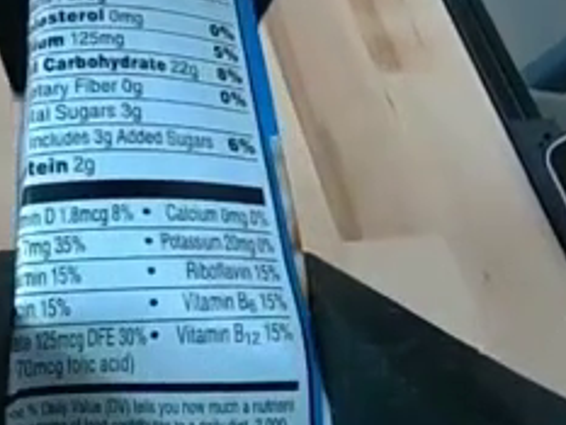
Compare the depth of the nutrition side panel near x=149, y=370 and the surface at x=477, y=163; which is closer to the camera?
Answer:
nutrition side panel near x=149, y=370
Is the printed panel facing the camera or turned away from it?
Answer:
The printed panel is facing the camera.
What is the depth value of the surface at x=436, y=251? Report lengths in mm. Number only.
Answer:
305
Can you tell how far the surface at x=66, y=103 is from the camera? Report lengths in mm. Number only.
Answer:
94
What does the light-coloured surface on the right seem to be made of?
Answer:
Wood
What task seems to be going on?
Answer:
A gripper seems to be picking up or handling a packaged food item.
